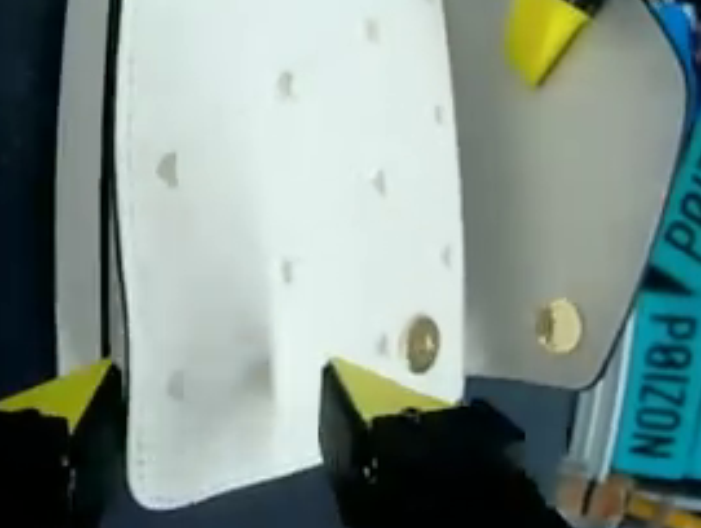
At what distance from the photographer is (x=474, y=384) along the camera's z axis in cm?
35.1

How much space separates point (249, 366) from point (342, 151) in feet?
0.200

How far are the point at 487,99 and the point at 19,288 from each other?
0.174 metres

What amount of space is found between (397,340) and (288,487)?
100mm

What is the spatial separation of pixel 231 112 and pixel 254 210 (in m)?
0.023

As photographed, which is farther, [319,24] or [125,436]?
[319,24]

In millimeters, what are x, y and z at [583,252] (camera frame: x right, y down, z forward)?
(81, -1, 178)

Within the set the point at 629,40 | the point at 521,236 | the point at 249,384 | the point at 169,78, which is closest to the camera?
the point at 169,78

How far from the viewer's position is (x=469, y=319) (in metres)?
0.216

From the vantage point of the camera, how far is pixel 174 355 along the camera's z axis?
0.111 meters

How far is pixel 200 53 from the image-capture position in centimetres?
11.0

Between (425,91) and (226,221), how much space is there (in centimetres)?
9.1

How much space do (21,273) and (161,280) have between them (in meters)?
0.058

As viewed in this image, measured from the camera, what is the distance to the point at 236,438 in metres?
0.126

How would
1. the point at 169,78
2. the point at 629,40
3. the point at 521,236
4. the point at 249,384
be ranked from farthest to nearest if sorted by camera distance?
the point at 521,236, the point at 629,40, the point at 249,384, the point at 169,78

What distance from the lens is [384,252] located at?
159 millimetres

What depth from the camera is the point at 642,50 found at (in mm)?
153

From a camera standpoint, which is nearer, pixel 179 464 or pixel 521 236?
pixel 179 464

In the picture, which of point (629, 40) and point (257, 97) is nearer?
point (257, 97)

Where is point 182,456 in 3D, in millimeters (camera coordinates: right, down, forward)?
(-35, 45, 115)

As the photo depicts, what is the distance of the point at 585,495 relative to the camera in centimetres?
95.6

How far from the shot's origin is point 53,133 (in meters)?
0.134

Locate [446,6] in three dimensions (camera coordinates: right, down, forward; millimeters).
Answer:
(43, -102, 204)
